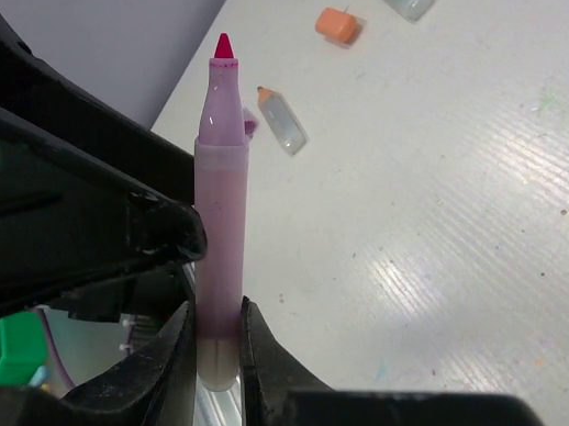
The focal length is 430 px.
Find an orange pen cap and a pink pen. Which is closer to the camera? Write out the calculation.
Orange pen cap: pixel (339, 25), depth ~ 39.0 cm
Pink pen: pixel (220, 216), depth ~ 11.4 cm
Depths: 11.4 < 39.0
Closer to the camera: pink pen
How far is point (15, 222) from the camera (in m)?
0.10
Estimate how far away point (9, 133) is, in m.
0.09
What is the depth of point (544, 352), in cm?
24.8
